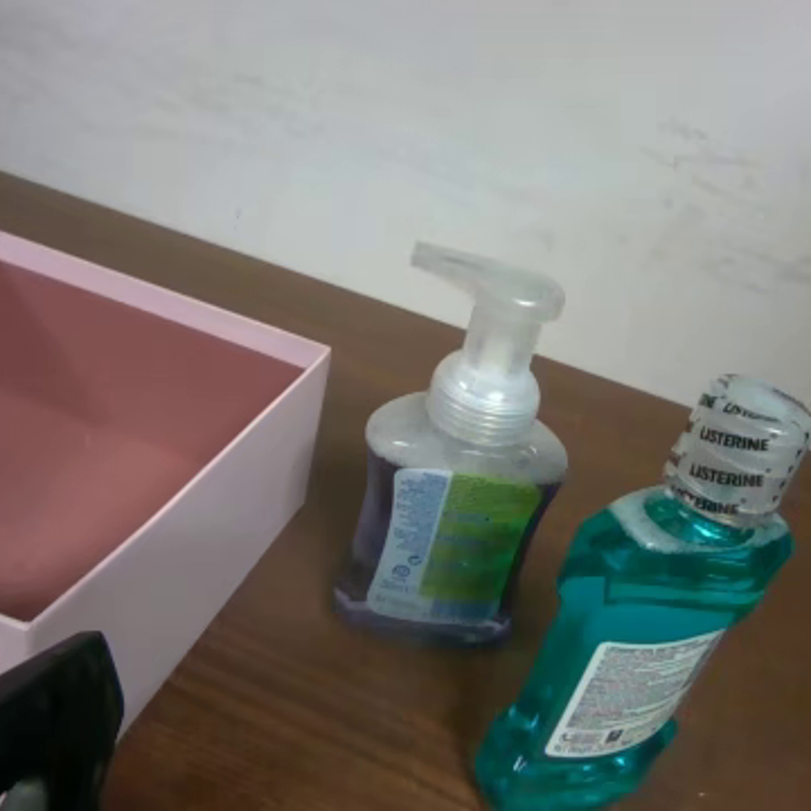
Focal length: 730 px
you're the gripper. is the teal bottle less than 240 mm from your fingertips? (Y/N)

Y

